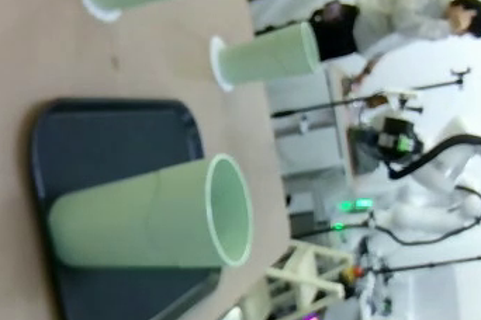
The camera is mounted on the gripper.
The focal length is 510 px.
| approx. length of the cup at x=184, y=214 | 17.2 centimetres. |
| depth order the black tray at x=87, y=143 vs the cup at x=184, y=214 - farther | The black tray. |
| width (the cup at x=184, y=214) | 7.3 centimetres. |
